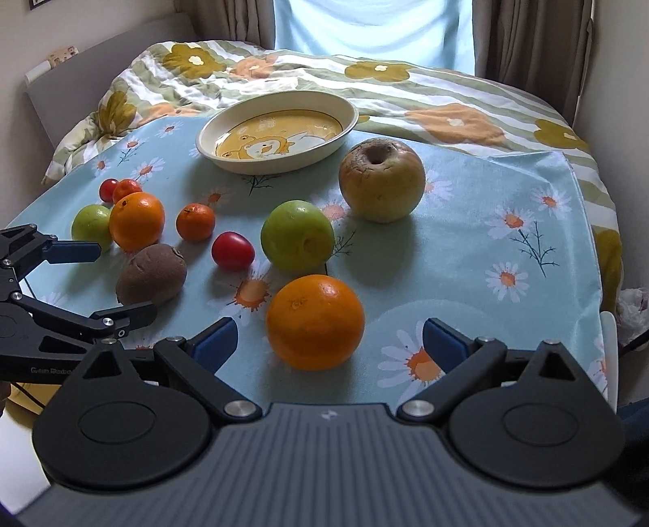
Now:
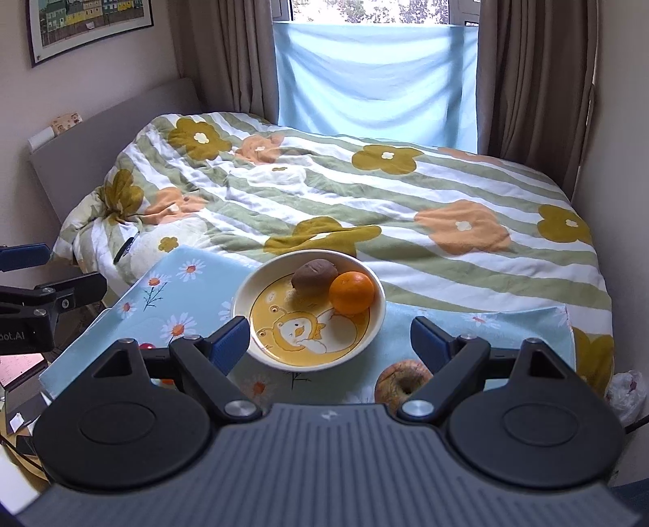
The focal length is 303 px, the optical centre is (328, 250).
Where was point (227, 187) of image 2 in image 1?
[219, 98]
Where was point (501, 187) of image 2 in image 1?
[496, 99]
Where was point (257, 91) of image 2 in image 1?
[253, 21]
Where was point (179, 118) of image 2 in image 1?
[174, 44]
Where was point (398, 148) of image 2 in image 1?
[391, 63]
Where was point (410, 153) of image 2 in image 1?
[404, 66]
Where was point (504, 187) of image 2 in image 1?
[499, 100]
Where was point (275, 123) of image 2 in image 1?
[270, 48]
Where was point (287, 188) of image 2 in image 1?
hidden
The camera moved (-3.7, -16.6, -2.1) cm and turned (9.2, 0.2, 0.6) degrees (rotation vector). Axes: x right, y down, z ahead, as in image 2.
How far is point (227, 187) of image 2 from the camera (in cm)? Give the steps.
Match in image 1: (219, 98)
Lens distortion: too large to triangulate
Estimated depth ≈ 108.8 cm
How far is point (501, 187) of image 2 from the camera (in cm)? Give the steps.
Match in image 1: (496, 99)
Lens distortion: too large to triangulate
Estimated depth ≈ 94.2 cm
